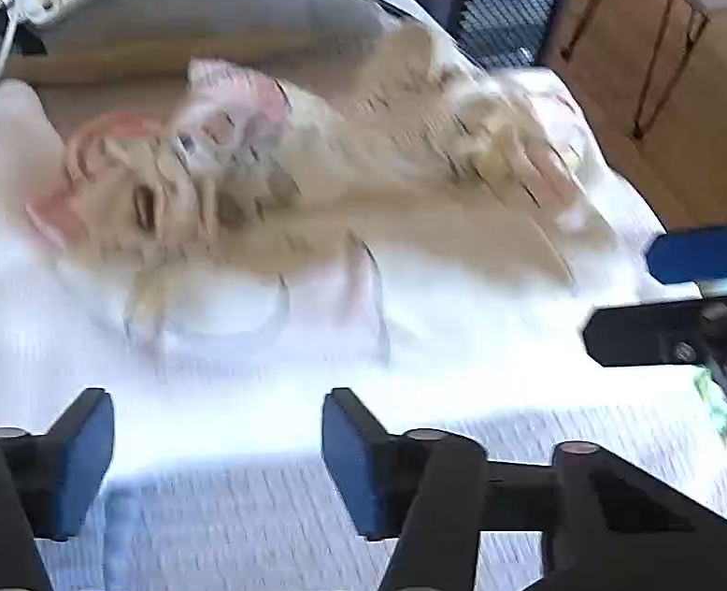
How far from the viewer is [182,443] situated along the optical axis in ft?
0.688

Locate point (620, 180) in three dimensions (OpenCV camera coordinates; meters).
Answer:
(0.131, -0.054, 0.331)

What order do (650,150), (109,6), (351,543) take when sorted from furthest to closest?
(650,150)
(109,6)
(351,543)

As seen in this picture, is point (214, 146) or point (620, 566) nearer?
point (620, 566)

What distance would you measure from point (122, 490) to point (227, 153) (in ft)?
0.441

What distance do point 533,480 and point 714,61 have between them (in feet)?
5.382

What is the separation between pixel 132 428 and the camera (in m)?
0.200

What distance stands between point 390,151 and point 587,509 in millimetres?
218

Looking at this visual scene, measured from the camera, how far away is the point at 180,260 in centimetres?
20.0

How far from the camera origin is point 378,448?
108 mm

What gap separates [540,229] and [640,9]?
4.976ft

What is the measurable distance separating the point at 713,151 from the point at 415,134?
1126 mm

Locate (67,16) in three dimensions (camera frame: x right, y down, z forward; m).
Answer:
(-0.166, -0.161, 0.353)

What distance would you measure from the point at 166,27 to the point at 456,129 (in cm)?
19.4

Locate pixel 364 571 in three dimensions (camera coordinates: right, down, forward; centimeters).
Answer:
(0.4, 10.4, 25.1)

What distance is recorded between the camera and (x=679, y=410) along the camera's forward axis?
0.323 meters

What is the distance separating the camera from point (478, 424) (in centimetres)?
28.7

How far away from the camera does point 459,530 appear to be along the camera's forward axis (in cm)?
7.9

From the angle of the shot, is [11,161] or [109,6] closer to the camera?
[11,161]

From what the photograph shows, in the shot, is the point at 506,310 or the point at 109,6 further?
the point at 109,6

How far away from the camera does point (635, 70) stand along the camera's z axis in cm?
130.4

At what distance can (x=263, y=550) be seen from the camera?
24.7cm

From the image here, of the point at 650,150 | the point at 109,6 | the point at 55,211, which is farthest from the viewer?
the point at 650,150
